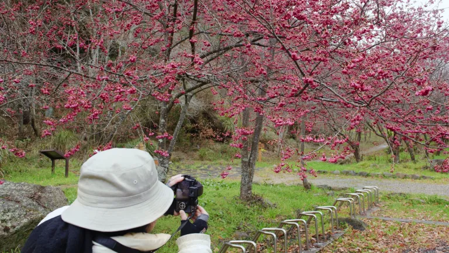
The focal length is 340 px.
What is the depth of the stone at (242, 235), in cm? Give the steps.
Endpoints: (233, 235), (249, 235)
True size ≈ 27.5 cm
Apparent size = 249 − 233 = 16 px
Distance from the camera = focal length × true size ÷ apparent size = 340 × 27.5 ÷ 16 = 584.4 cm
